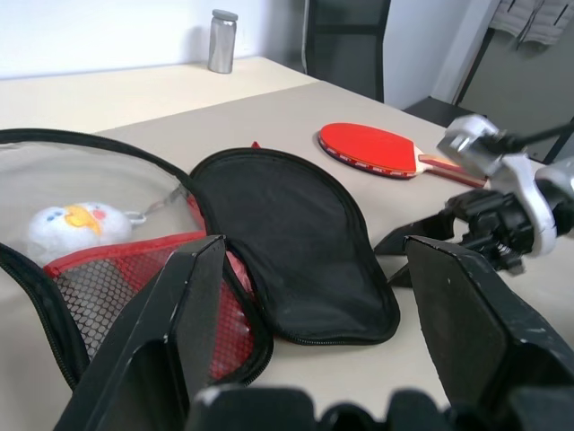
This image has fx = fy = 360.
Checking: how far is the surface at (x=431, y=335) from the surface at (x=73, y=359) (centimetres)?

Looks like 17.3cm.

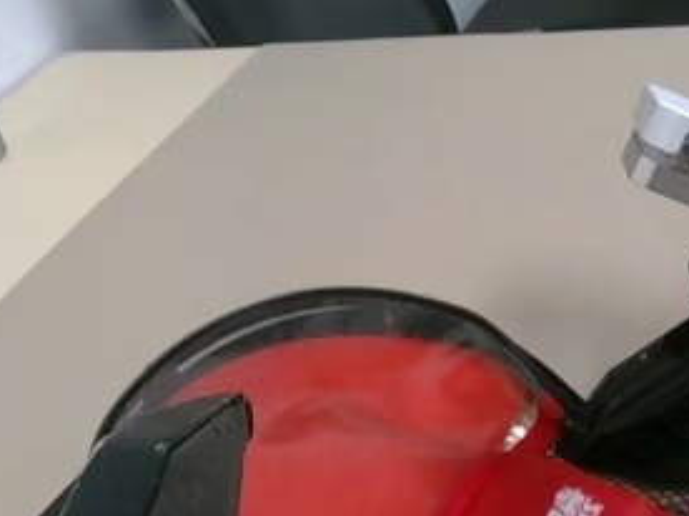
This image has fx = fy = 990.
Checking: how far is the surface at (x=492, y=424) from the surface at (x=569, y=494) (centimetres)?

Looks like 5.5cm.

